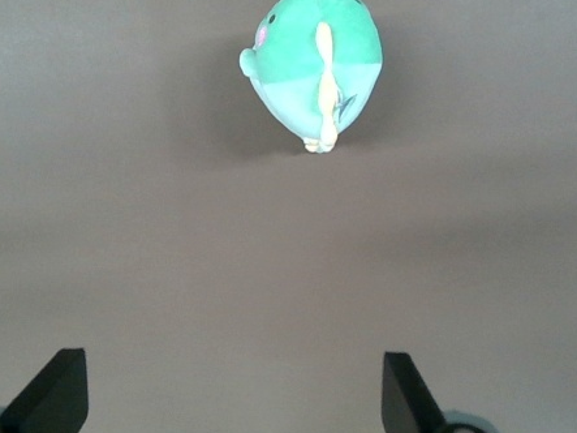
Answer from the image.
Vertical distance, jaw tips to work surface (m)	0.424
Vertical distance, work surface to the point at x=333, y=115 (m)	0.177
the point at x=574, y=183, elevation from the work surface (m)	0.000
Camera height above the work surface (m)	0.572
